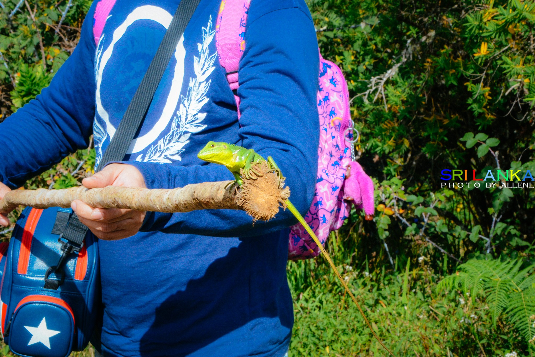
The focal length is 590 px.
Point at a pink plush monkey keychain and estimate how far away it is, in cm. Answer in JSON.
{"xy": [358, 184], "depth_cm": 102.4}
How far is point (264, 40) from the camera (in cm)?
72.6
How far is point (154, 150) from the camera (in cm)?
81.5
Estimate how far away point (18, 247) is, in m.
0.822
